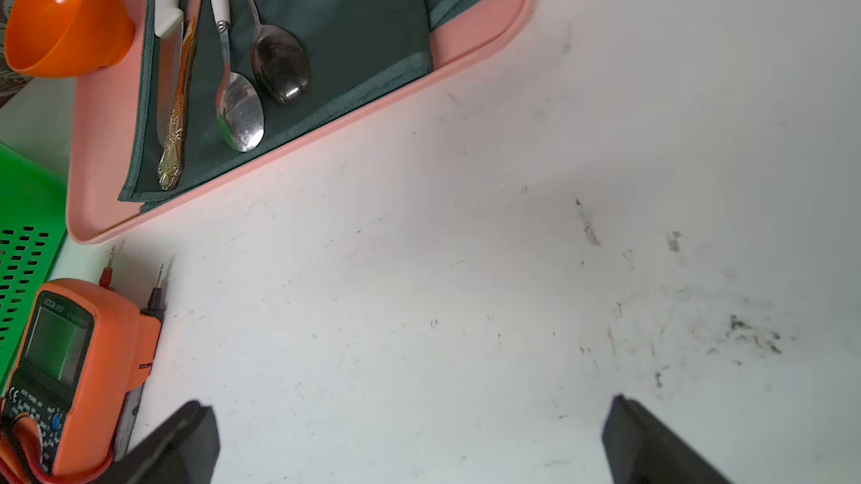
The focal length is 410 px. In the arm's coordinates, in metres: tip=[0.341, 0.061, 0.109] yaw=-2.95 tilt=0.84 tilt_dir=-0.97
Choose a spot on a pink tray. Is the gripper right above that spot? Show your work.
Pink tray: pixel (483, 29)
Spot straight below the gripper: (498, 373)
Error right in the picture ≈ 0.003 m
Error up in the picture ≈ 0.161 m
Picture right, in the arm's axes = (cos(yaw), sin(yaw)) = (cos(-2.95), sin(-2.95)) = (-0.982, -0.190)
Picture up, in the arm's axes = (-sin(yaw), cos(yaw)) = (0.190, -0.982)
Move = error right × picture right + error up × picture up = 0.003 × (-0.982, -0.190) + 0.161 × (0.190, -0.982) = (0.028, -0.159) m
New position = tip + move = (0.341, 0.061) + (0.028, -0.159) = (0.369, -0.098) m
Length of the move = √(0.028² + (-0.159)²) = 0.161 m
Lined up (within 0.02 m)? 0.161 ≥ 0.02, so no
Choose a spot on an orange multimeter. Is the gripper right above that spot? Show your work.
Orange multimeter: pixel (88, 347)
Spot straight below the gripper: (498, 373)
Error right in the picture ≈ -0.228 m
Error up in the picture ≈ 0.005 m
Picture right, in the arm's axes = (cos(yaw), sin(yaw)) = (cos(-2.95), sin(-2.95)) = (-0.982, -0.190)
Picture up, in the arm's axes = (-sin(yaw), cos(yaw)) = (0.190, -0.982)
Move = error right × picture right + error up × picture up = -0.228 × (-0.982, -0.190) + 0.005 × (0.190, -0.982) = (0.225, 0.038) m
New position = tip + move = (0.341, 0.061) + (0.225, 0.038) = (0.566, 0.099) m
Length of the move = √(0.225² + 0.038²) = 0.228 m
Lined up (within 0.02 m)? 0.228 ≥ 0.02, so no
